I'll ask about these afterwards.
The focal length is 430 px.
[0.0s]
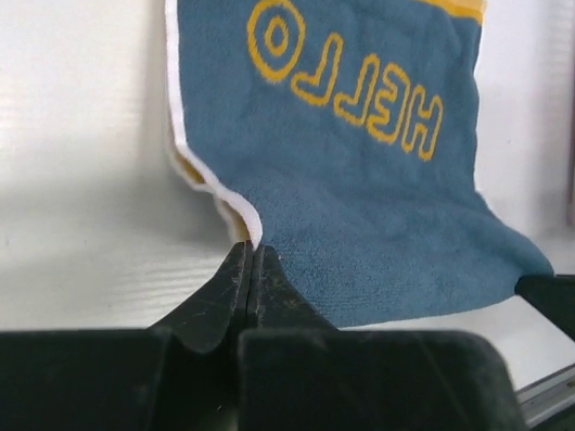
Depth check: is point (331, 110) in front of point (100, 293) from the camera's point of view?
No
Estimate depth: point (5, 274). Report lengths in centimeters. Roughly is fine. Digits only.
19
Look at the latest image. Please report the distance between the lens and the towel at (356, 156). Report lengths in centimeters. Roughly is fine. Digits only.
28
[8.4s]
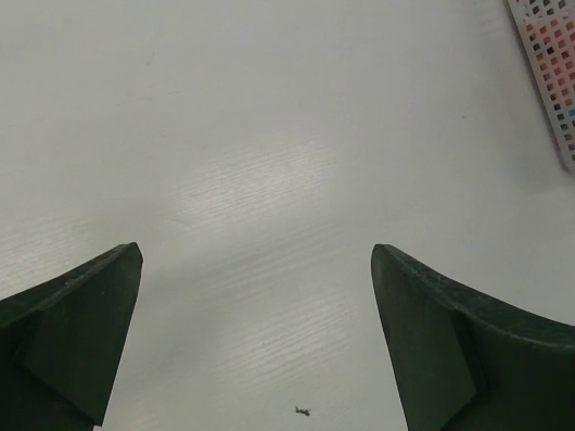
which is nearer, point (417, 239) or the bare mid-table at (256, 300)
bare mid-table at (256, 300)
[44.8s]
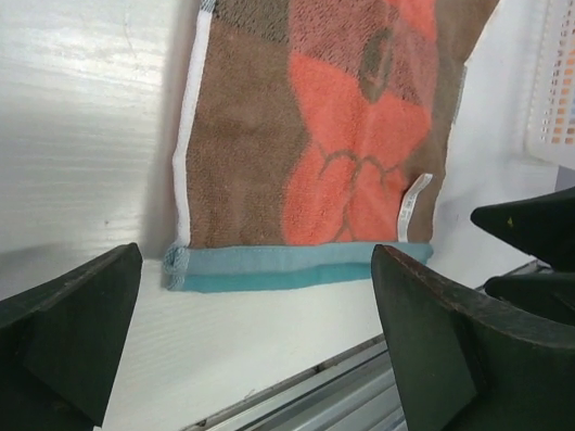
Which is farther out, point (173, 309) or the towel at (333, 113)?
towel at (333, 113)
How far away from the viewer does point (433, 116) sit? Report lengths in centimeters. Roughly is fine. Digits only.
33
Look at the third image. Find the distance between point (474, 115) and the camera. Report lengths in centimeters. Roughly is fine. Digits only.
40
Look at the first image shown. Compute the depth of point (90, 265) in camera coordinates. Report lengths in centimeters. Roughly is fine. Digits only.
20
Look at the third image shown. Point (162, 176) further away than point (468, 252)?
No
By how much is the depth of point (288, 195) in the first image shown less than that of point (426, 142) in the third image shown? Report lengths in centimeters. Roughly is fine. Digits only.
10
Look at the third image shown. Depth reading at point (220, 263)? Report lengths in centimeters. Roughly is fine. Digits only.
21
